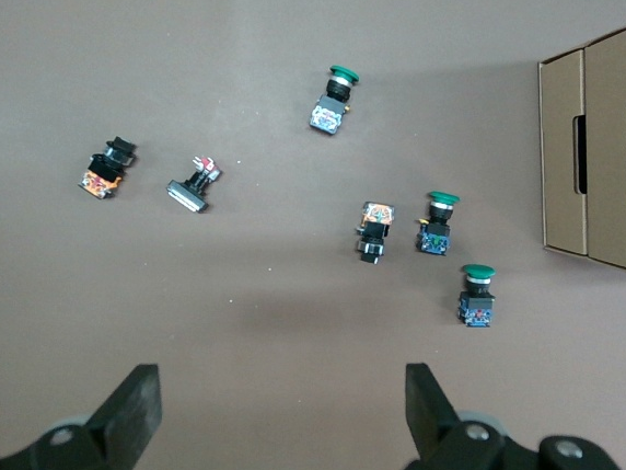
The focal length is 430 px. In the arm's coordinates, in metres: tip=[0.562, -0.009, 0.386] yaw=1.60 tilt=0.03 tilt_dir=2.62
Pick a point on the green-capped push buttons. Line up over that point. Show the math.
Green-capped push buttons: pixel (438, 222)
Spot straight below the gripper: (292, 243)
Offset right in the image ≈ 0.189 m
Offset up in the image ≈ 0.026 m
Image right, in the arm's axes = (cos(yaw), sin(yaw)) = (cos(1.60), sin(1.60)) = (-0.029, 1.000)
Image up, in the arm's axes = (-sin(yaw), cos(yaw)) = (-1.000, -0.029)
Move = offset right × image right + offset up × image up = 0.189 × (-0.029, 1.000) + 0.026 × (-1.000, -0.029) = (-0.031, 0.188) m
Target = tip + move = (0.562, -0.009) + (-0.031, 0.188) = (0.531, 0.179) m
Distance to move = √((-0.031)² + 0.188²) = 0.191 m
Lined up already (within 0.02 m)? 0.191 ≥ 0.02, so no
